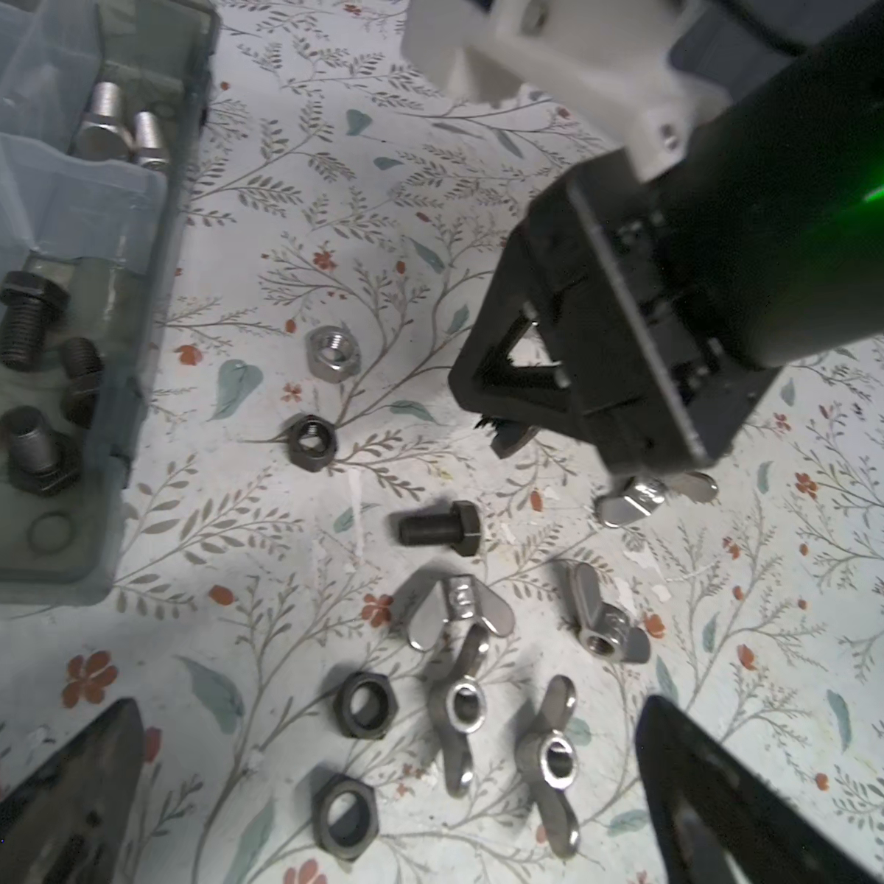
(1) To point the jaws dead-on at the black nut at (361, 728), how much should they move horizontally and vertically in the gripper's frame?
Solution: left 0.8 cm, down 7.7 cm
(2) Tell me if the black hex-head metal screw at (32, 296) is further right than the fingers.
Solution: no
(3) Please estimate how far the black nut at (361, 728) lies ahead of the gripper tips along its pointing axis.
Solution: 5.4 cm
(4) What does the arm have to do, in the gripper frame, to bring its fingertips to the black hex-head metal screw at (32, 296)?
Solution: left 14.0 cm, up 4.8 cm, forward 14.1 cm
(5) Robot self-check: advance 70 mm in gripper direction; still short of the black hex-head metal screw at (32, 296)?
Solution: yes
